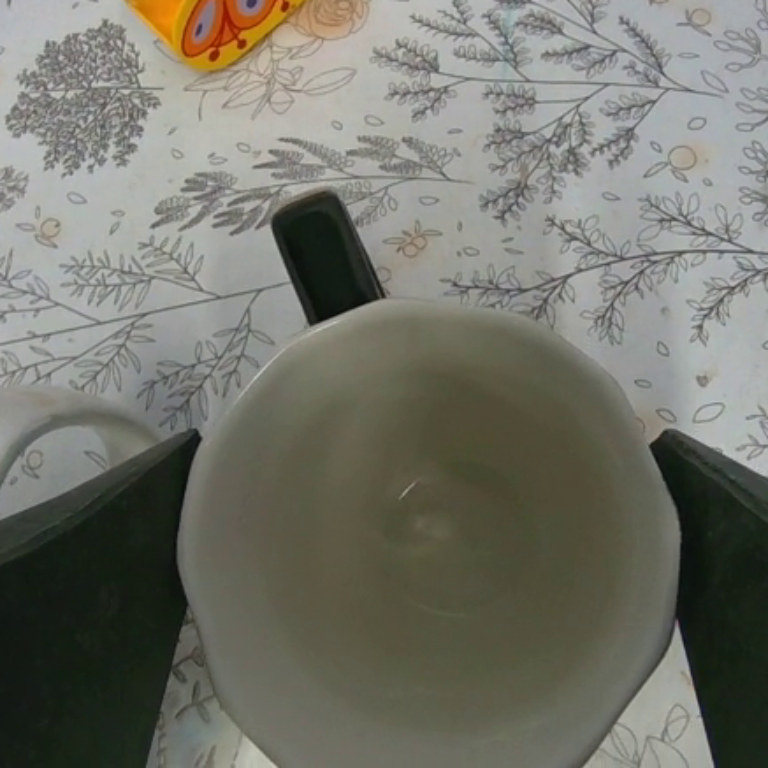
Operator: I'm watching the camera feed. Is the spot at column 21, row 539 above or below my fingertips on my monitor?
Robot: below
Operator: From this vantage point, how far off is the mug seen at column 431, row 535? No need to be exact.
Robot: ~0.14 meters
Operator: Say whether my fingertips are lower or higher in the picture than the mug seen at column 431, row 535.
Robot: higher
